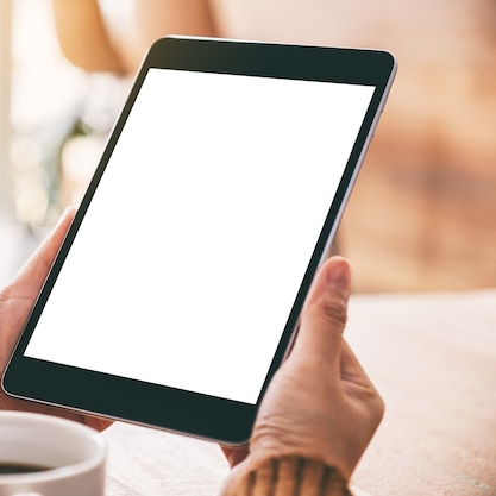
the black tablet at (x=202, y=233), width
0.116 metres
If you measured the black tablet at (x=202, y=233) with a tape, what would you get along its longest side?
0.203 metres
